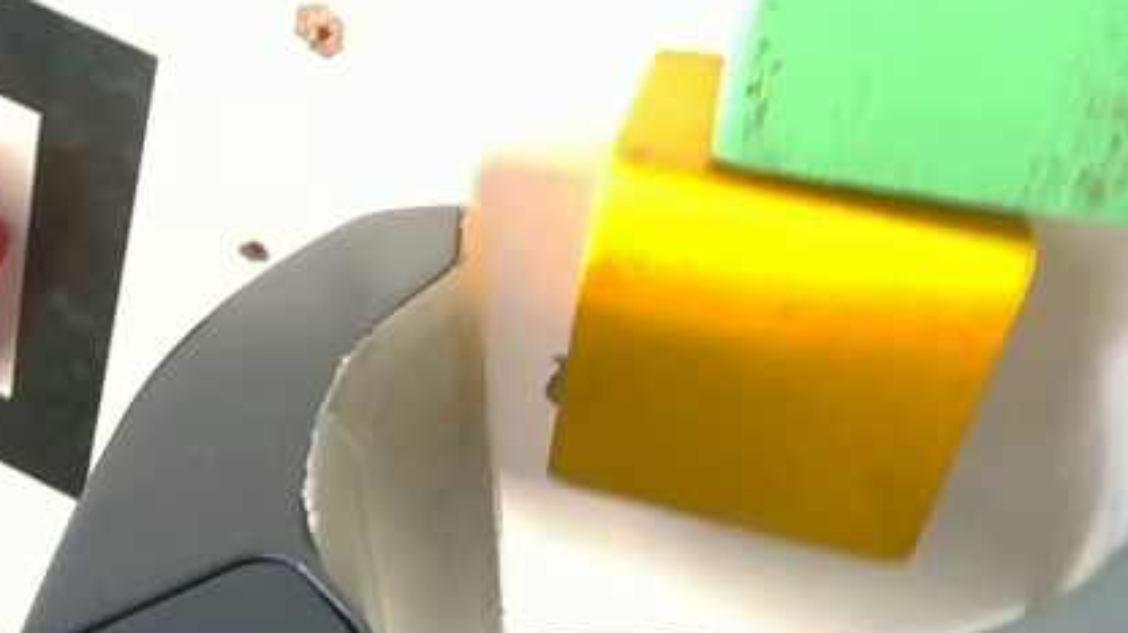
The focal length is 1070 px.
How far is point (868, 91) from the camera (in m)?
0.092
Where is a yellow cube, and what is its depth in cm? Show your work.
Position in the image: (786, 343)
Endpoints: (587, 249), (982, 388)
Size in the image = √((982 − 587)² + (388 − 249)²) = 419 px
Real size ≈ 4.0 cm
Depth = focal length × real size / size in the image = 1070 × 4.0 / 419 = 10.2 cm
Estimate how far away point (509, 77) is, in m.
0.142
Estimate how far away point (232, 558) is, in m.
0.073
